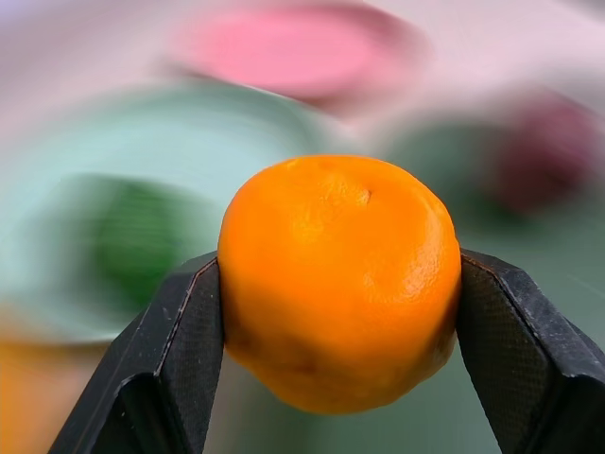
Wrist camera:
What's the z-distance of pixel (162, 235) from the camera? Answer in cm.
Answer:
Somewhere near 18.5 cm.
How far off is the orange toy near (339, 282) from whoever took this picture? Answer in cm.
Answer:
Its depth is about 7.7 cm.
What's the distance from my viewpoint to pixel (107, 238)? Answer in cm.
Answer:
Roughly 18.8 cm from the viewpoint.
Checking: how far is the orange toy near (339, 282) from pixel (21, 274)? Answer in cm.
Answer:
Roughly 17.5 cm in a straight line.
Say the depth of pixel (240, 313). Answer in cm.
Answer:
That's 8.4 cm.
Depth of pixel (249, 343) from the viewer? Answer in cm.
Answer:
Depth: 8.6 cm.
